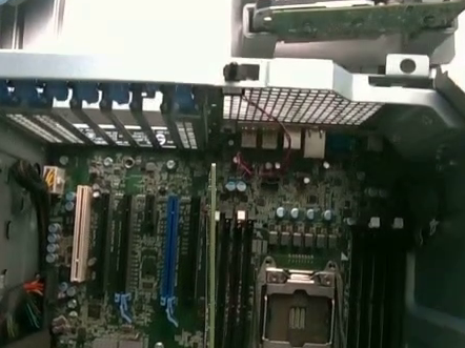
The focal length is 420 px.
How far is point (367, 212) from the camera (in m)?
0.36
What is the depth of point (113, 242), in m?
0.38
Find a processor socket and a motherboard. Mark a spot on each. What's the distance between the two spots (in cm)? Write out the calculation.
Processor socket: pixel (295, 316), depth ≈ 36.4 cm
Motherboard: pixel (244, 261), depth ≈ 36.9 cm
Offset across the image ≈ 6.6 cm
Depth offset = 36.9 - 36.4 = 0.5 cm
Straight-line distance = √(offset across the image² + depth offset²) = √(6.6² + 0.5²) = 6.6 cm
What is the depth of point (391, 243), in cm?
36.0
